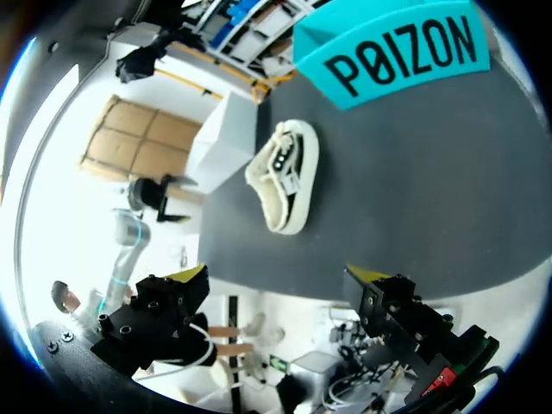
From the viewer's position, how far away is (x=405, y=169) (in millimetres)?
222

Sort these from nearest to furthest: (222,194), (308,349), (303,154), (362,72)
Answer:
(362,72) → (303,154) → (222,194) → (308,349)

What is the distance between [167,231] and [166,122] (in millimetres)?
1026

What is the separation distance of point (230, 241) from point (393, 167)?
0.49 meters

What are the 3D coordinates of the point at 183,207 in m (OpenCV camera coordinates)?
(-0.850, 0.028, 1.516)

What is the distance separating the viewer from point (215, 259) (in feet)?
2.03

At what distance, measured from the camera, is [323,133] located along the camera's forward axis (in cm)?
37.3

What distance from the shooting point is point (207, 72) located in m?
1.64

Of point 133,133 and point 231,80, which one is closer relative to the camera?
point 133,133

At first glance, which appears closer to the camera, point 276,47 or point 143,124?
point 143,124

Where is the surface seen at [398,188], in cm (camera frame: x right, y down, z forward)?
(18.0, -2.3, 22.7)

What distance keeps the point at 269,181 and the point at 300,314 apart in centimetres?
111.1

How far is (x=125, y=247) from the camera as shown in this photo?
444 mm

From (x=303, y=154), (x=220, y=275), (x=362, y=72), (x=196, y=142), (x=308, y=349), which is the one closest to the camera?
(x=362, y=72)

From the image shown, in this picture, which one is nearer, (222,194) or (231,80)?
(222,194)

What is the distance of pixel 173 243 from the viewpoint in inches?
54.68

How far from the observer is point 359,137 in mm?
300

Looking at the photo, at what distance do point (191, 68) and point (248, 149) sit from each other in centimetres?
194.3

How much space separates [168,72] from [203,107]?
729 millimetres

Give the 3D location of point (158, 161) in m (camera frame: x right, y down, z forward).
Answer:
(-1.019, -0.366, 1.308)

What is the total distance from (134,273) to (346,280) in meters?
1.63

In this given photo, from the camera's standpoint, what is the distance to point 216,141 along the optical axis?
19.65 inches

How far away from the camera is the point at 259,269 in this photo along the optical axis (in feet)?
1.39
